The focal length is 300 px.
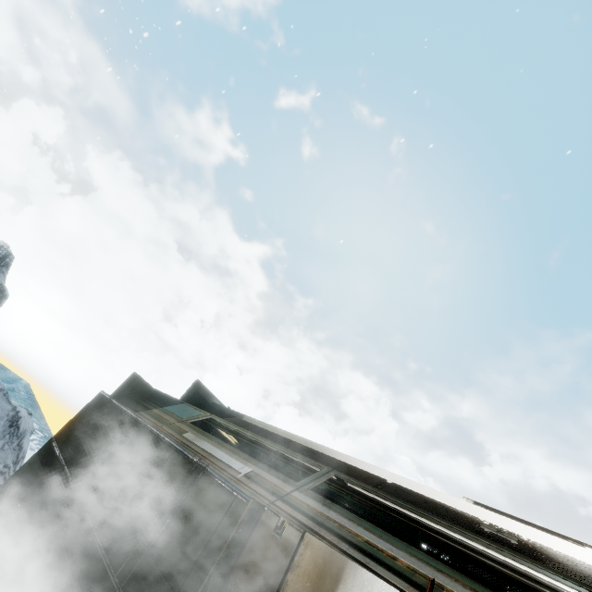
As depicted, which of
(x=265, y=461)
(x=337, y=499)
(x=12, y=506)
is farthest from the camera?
(x=265, y=461)

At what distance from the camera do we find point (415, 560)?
2.78 meters

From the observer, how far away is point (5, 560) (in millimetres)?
4812

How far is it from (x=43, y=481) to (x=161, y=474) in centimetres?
379

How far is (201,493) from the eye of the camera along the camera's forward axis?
3.86 metres

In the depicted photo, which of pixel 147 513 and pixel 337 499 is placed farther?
pixel 337 499

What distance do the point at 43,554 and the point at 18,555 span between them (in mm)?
735

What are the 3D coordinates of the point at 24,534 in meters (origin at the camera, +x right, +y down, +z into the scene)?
(-4.66, 4.09, 5.09)

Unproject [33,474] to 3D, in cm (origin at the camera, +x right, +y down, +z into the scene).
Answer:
(-584, 399, 659)

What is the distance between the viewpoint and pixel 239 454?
491 centimetres

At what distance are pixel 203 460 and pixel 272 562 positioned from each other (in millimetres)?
2099

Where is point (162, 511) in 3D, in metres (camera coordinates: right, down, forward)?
(-1.79, 2.87, 3.96)

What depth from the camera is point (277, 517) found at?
3348 mm

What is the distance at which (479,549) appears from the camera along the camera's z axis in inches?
132

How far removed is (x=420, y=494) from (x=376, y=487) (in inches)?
29.2

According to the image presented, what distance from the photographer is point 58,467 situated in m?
6.29

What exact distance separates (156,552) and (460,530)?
347cm

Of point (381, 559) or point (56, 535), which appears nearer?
point (381, 559)

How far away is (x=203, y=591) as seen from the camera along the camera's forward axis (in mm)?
2979

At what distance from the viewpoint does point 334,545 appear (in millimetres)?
2947

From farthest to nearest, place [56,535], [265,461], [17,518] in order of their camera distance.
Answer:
[265,461] > [17,518] > [56,535]

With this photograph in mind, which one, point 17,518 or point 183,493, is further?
point 17,518

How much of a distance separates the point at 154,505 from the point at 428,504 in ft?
13.8
